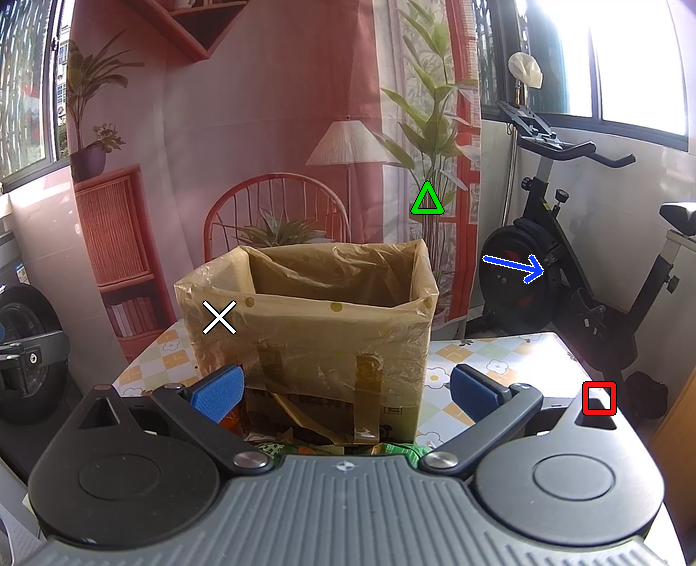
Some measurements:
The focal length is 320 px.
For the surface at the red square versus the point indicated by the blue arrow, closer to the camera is the surface at the red square.
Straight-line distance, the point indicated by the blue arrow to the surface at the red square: 129.8 cm.
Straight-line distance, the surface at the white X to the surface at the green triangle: 84.2 cm.
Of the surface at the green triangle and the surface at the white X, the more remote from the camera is the surface at the green triangle.
